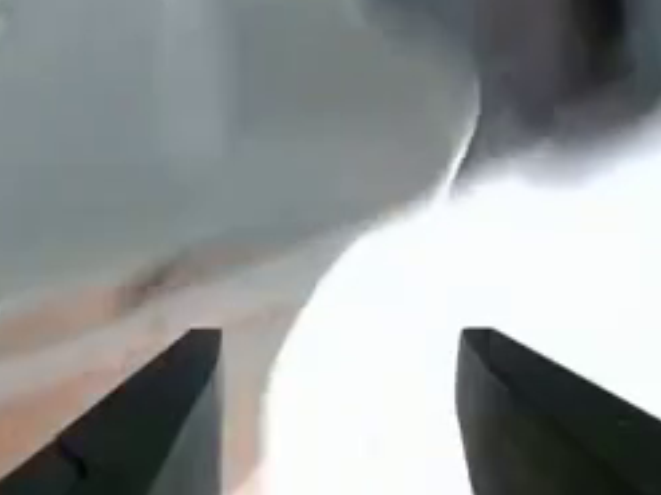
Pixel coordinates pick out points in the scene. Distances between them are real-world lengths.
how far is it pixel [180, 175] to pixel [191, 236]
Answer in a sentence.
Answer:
The actual distance between pixel [180, 175] and pixel [191, 236] is close to 0.016 meters.
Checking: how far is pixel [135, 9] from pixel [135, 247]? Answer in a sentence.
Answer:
Measured point to point, pixel [135, 9] and pixel [135, 247] are 0.057 meters apart.
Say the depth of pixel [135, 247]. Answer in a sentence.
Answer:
From where the picture was taken, pixel [135, 247] is about 0.209 meters away.
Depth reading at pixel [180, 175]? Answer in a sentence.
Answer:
Relative to the camera, pixel [180, 175] sits at a depth of 0.216 meters.
